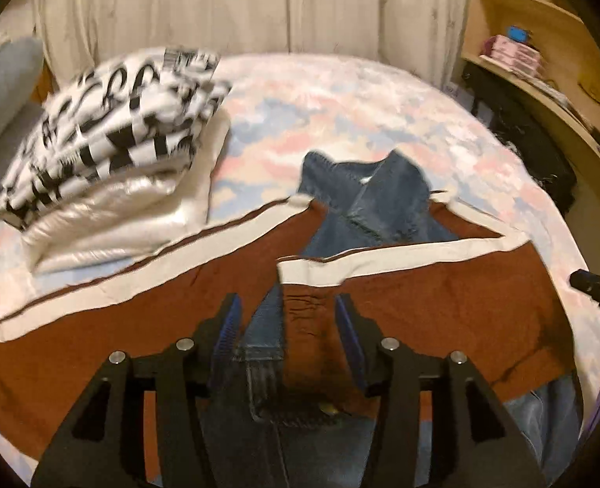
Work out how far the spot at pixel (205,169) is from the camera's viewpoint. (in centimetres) roughly 26.5 centimetres
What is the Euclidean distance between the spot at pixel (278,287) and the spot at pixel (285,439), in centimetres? roughly 12.2 centimetres
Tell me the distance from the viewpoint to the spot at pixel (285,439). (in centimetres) roughly 12.8 centimetres
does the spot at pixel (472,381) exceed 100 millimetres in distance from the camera no
